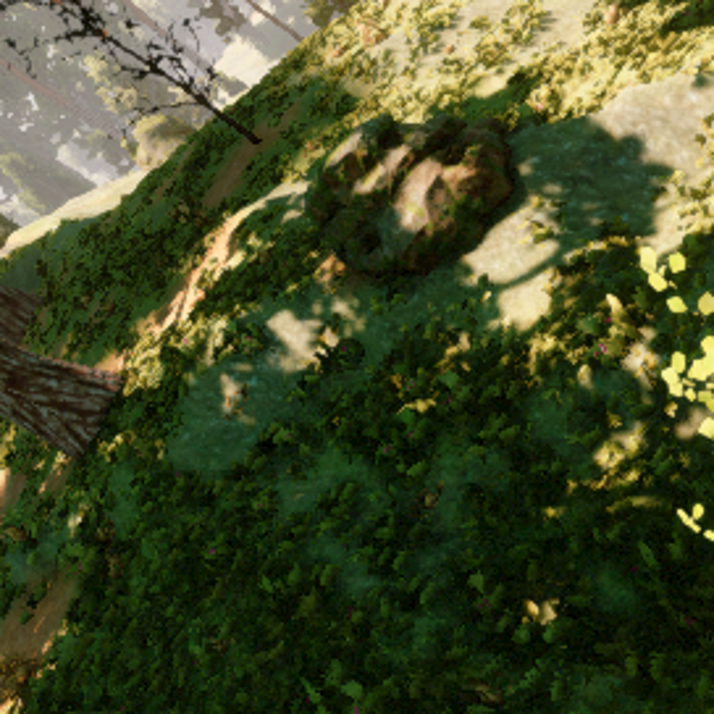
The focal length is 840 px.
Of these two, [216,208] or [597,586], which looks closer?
[597,586]

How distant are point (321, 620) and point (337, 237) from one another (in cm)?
558

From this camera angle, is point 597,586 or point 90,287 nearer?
point 597,586

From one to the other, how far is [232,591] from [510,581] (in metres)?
4.02

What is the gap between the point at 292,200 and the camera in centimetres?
1660

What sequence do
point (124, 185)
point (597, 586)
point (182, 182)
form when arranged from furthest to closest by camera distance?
point (124, 185), point (182, 182), point (597, 586)

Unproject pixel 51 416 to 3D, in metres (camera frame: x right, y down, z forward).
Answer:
(-4.91, 1.08, 15.44)

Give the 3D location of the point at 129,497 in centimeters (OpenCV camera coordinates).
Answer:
(-342, 228, 1413)

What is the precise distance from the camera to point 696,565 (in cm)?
772

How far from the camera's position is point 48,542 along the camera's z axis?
15.8 meters

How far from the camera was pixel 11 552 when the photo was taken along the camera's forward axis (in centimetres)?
1653

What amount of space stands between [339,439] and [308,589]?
260 centimetres

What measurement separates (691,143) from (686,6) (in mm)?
3269

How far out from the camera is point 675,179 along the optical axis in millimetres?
10959

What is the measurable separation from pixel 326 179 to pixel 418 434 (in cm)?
375

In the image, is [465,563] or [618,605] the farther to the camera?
[465,563]

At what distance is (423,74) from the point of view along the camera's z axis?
17.4 metres

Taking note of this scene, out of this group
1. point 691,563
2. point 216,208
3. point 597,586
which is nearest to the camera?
point 691,563

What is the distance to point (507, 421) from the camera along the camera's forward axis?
33.5 feet

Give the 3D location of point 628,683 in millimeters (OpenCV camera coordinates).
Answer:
(2404, 2900, 6897)

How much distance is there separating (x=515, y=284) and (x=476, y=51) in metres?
7.56

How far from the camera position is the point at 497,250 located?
11.6 metres

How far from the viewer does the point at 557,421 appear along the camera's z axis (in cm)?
989
